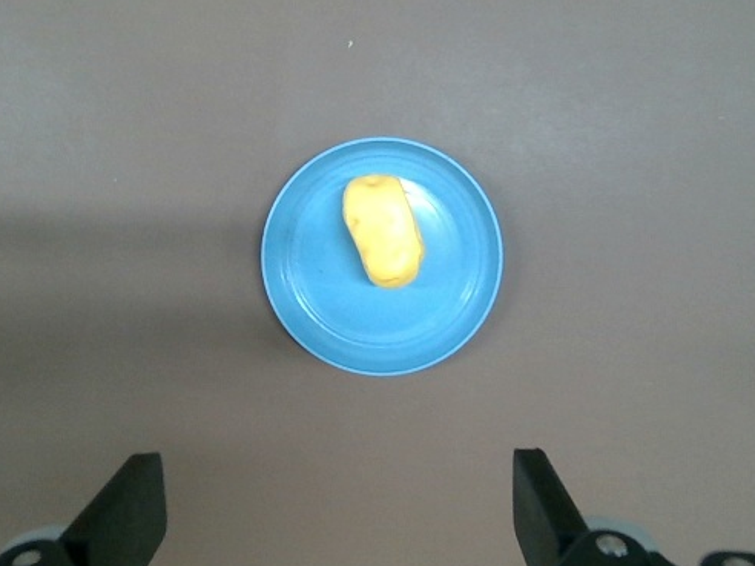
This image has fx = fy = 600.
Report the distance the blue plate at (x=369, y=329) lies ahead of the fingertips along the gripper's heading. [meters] 0.340
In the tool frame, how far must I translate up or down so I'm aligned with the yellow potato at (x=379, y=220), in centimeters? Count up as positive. +4.6
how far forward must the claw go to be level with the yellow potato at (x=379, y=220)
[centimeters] 29.5
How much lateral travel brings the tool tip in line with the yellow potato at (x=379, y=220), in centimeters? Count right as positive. +1.5
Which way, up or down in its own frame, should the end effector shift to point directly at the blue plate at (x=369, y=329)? down
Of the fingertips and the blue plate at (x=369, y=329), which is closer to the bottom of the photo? The fingertips.
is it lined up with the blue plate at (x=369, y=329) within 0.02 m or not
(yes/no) No.
